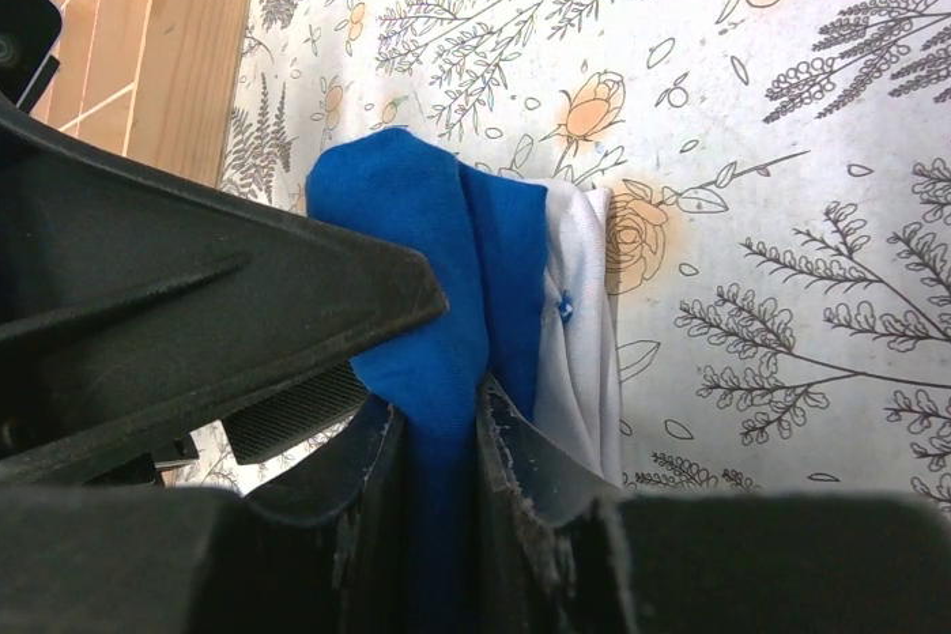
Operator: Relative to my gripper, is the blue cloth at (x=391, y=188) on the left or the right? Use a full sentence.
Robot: Relative to my fingers, the blue cloth at (x=391, y=188) is on my left.
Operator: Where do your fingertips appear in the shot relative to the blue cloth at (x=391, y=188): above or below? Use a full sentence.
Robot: In the shot, the fingertips are below the blue cloth at (x=391, y=188).
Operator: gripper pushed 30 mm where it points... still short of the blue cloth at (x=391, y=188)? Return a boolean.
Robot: false
